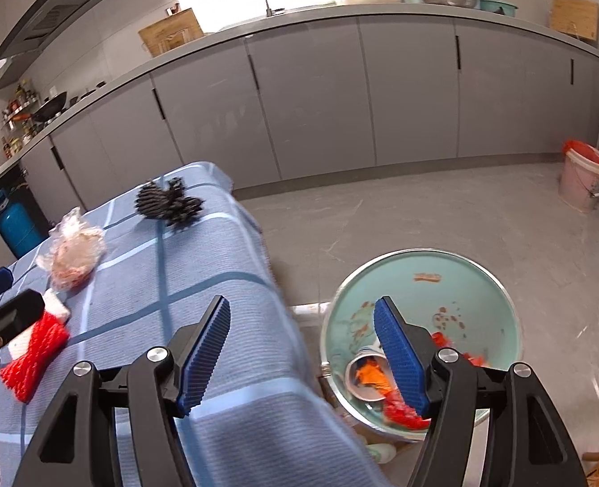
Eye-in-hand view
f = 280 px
Question: How far back from the lens is the trash-filled mint-green round basin at [470, 278]?
Answer: Approximately 11.2 in.

Question: How far back from the lens is the spot at pixel [93, 273]?
Answer: Approximately 10.4 in.

Question: How far back from the lens is the spot at pixel [136, 46]?
Answer: Approximately 45.3 in.

Question: How far back from the lens is the spot at pixel [299, 177]?
Answer: Approximately 46.7 in.

Question: How far back from the lens is the spot at pixel [92, 351]?
Answer: Approximately 7.0 in.

Question: How far back from the lens is the spot at pixel [524, 134]?
Answer: Approximately 37.2 in.

